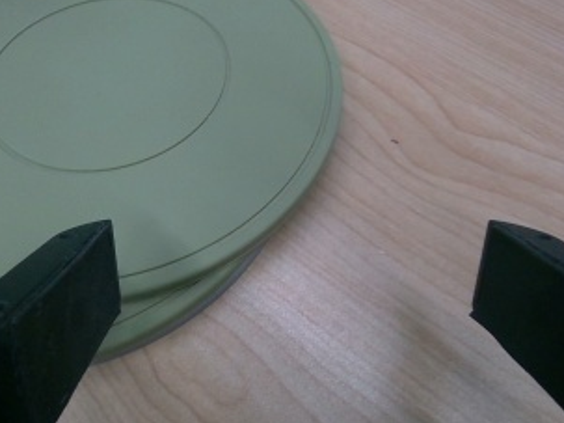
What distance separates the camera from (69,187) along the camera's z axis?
0.389ft

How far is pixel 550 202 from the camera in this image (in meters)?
0.139

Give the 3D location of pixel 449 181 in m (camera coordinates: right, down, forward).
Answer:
(0.057, -0.010, 0.141)

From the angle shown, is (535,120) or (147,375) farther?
(535,120)

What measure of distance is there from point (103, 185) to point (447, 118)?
0.124 metres

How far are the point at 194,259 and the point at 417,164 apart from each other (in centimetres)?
8.4

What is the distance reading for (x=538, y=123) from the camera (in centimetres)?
15.5

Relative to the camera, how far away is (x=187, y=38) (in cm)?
14.8

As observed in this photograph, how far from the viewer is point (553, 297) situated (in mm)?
72

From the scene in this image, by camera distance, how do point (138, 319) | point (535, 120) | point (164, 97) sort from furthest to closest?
point (535, 120) → point (164, 97) → point (138, 319)

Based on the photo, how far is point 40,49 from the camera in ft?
0.465

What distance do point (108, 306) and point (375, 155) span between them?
101 millimetres

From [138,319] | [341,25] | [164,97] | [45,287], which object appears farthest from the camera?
[341,25]

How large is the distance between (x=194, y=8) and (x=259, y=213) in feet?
0.296

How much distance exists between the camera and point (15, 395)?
5.4cm

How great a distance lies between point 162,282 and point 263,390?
4.0cm

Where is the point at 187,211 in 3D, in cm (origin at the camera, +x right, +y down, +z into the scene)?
(-2.8, 0.0, 12.0)

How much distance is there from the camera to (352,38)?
0.173 m

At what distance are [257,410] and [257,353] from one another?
0.014 meters

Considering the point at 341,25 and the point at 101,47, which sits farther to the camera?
the point at 341,25

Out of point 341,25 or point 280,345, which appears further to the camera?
point 341,25

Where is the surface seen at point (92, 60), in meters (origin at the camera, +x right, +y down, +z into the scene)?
(-0.068, -0.054, 0.141)

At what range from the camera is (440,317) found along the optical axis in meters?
0.119
